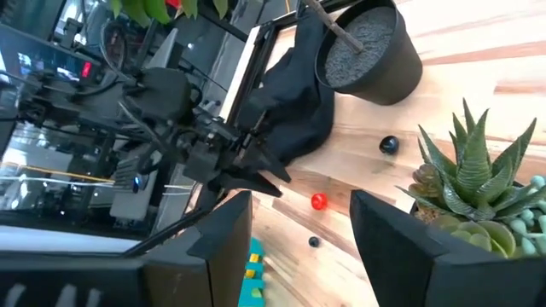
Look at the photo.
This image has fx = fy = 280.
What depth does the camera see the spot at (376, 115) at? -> I'd say 39.9 centimeters.
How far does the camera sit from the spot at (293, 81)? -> Around 52.0 centimeters.
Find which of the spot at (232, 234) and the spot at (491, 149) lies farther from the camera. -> That's the spot at (491, 149).
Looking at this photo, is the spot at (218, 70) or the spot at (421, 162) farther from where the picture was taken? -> That's the spot at (218, 70).
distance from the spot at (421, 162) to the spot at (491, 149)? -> Approximately 6.9 centimeters.
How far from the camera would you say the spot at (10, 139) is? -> Approximately 280.1 centimeters.
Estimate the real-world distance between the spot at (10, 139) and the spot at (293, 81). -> About 359.6 centimeters apart.
